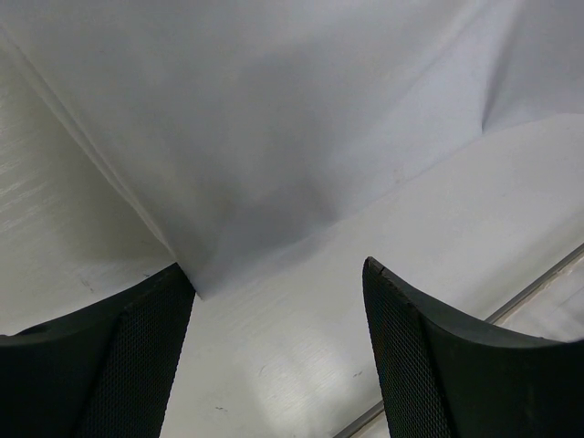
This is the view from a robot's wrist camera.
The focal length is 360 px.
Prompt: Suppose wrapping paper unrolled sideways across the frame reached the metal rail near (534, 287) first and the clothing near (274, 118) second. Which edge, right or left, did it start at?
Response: right

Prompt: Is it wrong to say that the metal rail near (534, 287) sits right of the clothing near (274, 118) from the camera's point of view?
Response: no

